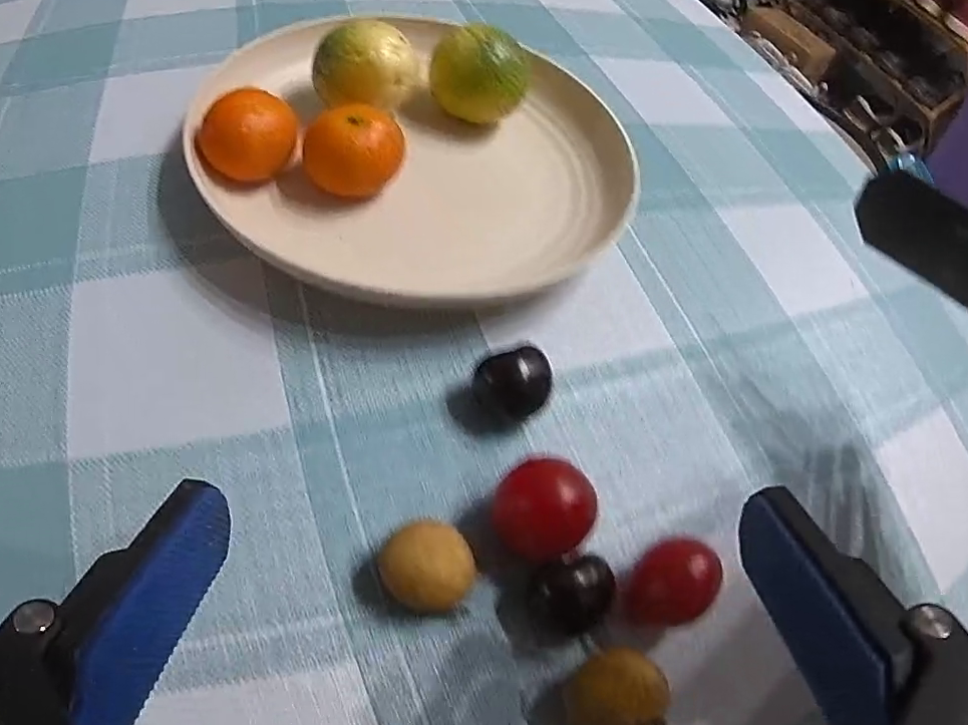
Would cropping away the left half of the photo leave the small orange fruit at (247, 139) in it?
No.
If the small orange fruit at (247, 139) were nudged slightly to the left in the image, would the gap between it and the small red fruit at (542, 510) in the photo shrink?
No.
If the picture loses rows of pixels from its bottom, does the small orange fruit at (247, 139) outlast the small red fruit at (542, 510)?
Yes.
